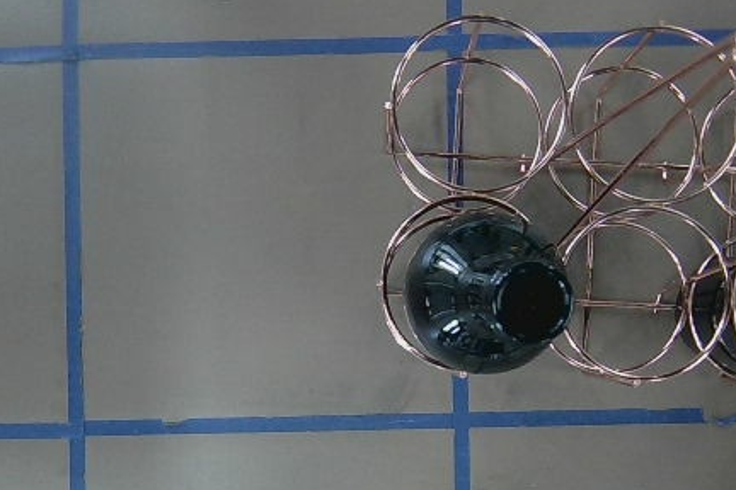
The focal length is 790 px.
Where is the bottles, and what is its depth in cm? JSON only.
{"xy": [486, 293], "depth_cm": 25.1}
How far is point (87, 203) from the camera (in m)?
0.50
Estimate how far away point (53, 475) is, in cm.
50.1
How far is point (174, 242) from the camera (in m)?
0.50
